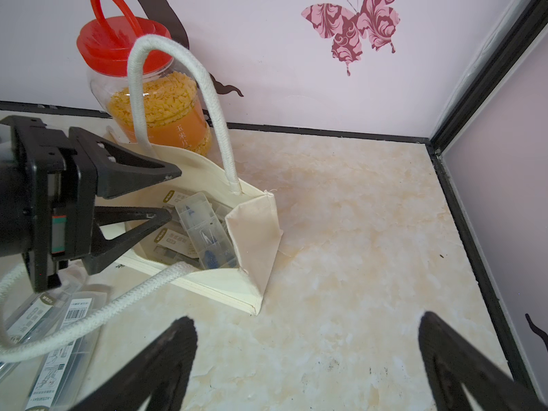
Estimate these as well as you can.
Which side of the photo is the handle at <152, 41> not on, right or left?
right
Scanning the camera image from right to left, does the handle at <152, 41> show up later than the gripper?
yes
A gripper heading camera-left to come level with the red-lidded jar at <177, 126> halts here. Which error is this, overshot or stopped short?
stopped short
